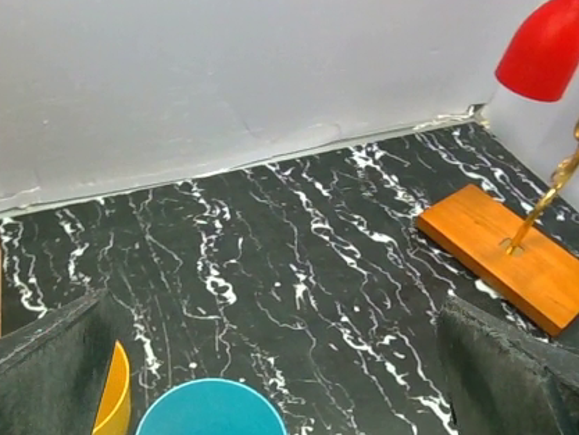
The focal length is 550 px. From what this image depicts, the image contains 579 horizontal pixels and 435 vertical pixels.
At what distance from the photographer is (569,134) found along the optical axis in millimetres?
834

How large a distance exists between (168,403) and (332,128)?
22.50 inches

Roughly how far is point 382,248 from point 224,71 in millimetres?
288

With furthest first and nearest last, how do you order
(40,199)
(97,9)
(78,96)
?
(40,199)
(78,96)
(97,9)

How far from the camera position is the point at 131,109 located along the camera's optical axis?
63.8 cm

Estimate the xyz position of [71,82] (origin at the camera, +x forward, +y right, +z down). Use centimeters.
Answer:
(58.4, -23.4, -14.4)

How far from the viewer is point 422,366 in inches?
21.74

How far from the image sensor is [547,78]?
61.1 cm

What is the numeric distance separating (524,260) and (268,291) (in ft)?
1.042

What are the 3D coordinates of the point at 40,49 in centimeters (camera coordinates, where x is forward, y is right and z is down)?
(54.8, -25.1, -16.9)

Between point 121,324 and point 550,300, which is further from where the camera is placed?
point 550,300

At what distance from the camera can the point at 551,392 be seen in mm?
86

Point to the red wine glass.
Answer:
(547, 36)

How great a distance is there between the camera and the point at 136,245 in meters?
0.609

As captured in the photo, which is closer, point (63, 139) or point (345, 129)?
point (63, 139)

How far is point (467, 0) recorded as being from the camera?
0.792 meters

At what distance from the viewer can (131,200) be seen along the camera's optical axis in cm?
65.9

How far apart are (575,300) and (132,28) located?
1.904ft
